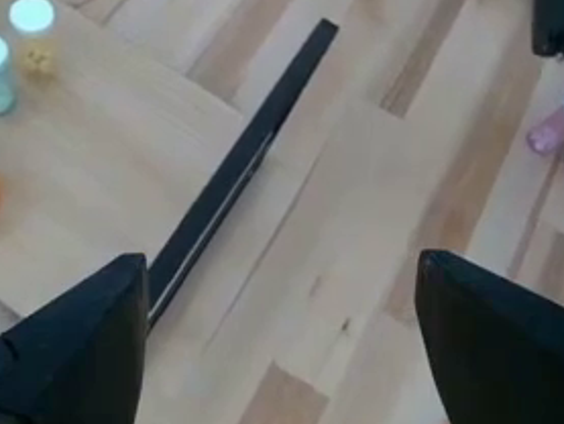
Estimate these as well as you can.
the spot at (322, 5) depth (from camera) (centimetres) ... 57.2
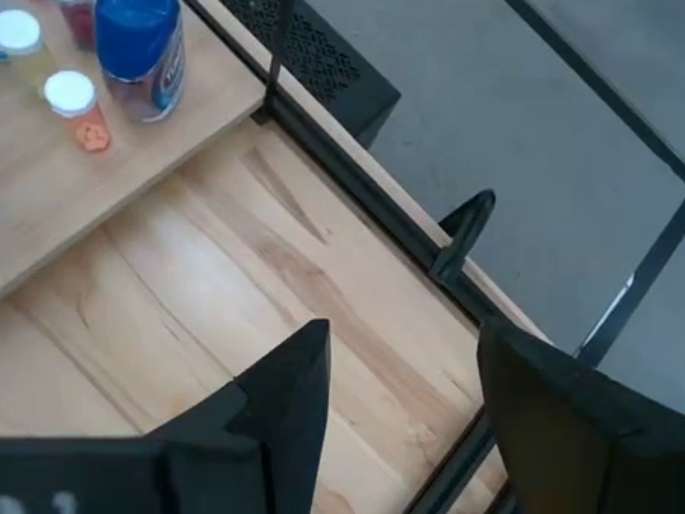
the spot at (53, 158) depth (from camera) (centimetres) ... 34.4
